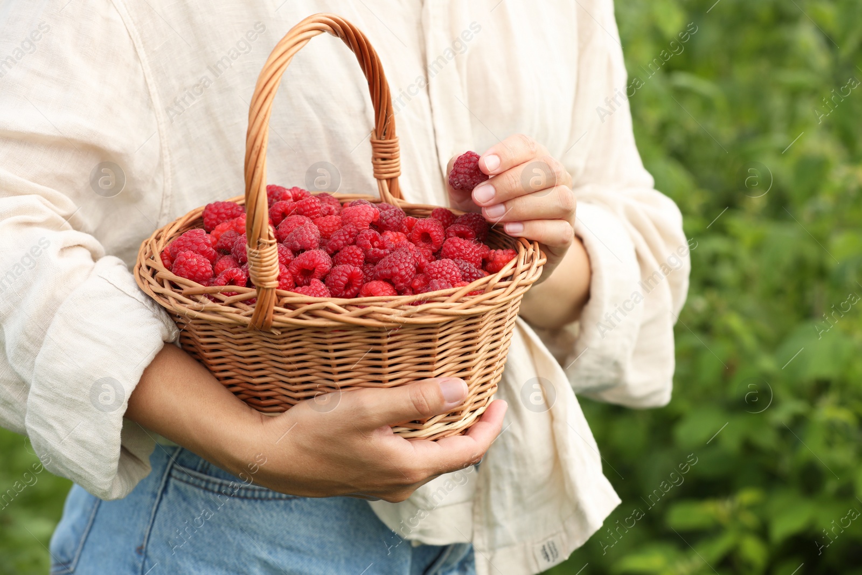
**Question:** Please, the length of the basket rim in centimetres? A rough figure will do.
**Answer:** about 26 cm

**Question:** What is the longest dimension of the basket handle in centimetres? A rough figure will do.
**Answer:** about 20 cm

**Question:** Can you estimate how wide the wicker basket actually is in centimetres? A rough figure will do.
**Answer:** about 23 cm

